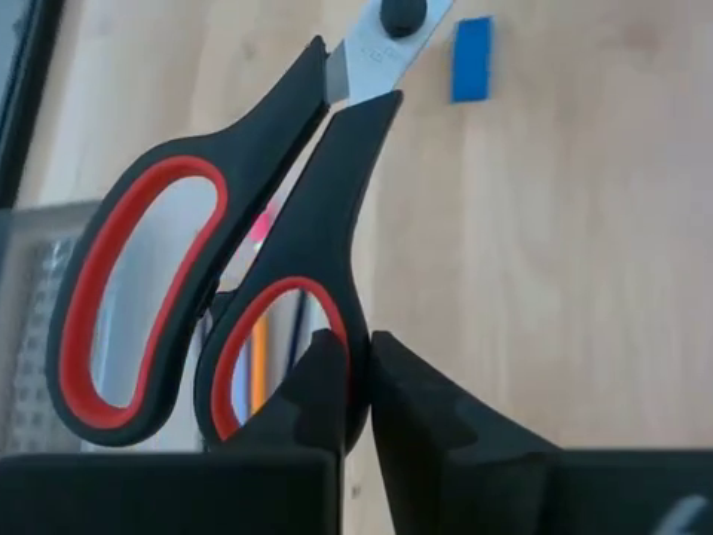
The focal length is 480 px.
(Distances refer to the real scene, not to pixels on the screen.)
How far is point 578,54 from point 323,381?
0.859ft

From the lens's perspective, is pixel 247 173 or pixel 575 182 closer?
pixel 247 173

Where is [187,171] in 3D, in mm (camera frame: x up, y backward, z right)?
(21, -104, -38)

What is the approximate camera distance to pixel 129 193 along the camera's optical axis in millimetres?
103

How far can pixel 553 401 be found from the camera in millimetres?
229

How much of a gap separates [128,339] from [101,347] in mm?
20

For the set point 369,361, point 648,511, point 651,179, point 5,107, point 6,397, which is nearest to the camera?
point 648,511

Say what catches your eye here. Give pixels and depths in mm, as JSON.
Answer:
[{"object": "red-handled scissors", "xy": [343, 193], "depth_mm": 103}]

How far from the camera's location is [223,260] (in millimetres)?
102

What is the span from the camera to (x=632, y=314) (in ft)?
0.755

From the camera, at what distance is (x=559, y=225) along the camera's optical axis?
0.249 meters

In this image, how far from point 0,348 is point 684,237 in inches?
16.53

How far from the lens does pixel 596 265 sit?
0.239m

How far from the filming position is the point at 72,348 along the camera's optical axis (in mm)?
101

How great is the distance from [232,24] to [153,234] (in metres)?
0.166

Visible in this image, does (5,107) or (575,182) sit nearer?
(575,182)

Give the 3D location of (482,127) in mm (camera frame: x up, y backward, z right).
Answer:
(77, -273, 68)

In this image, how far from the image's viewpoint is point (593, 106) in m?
0.259
